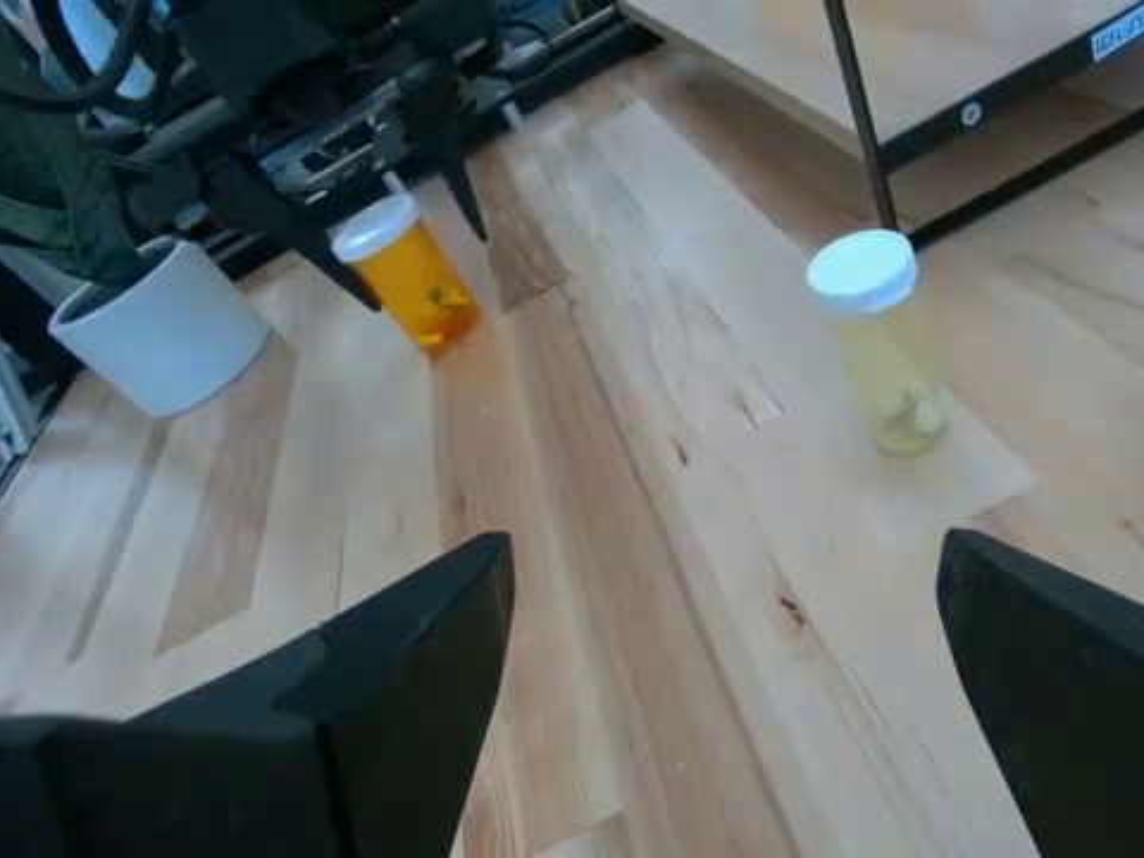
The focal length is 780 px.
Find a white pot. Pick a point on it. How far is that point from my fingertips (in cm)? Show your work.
Where the fingertips would meet: at (726, 560), depth ≈ 10.9 cm
White pot: at (168, 342), depth ≈ 45.1 cm
Ahead = object depth − fingertip depth = 45.1 − 10.9 = 34.2 cm
Right of the fingertips ≈ -29.4 cm
Down from the fingertips ≈ -6.9 cm
Distance = √(ahead² + right² + down²) = √(34.2² + (-29.4)² + (-6.9)²) = 45.6 cm
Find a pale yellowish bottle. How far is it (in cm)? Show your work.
Location: (863, 272)
Edge pixels: (845, 359), (929, 325)
Apparent span = √((929 − 845)² + (359 − 325)²) = 91 px
Actual span ≈ 2.3 cm
Depth = focal length × actual span / apparent span = 780 × 2.3 / 91 = 19.7 cm
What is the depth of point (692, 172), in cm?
41.5
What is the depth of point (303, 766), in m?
0.056
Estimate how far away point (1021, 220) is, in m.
0.277
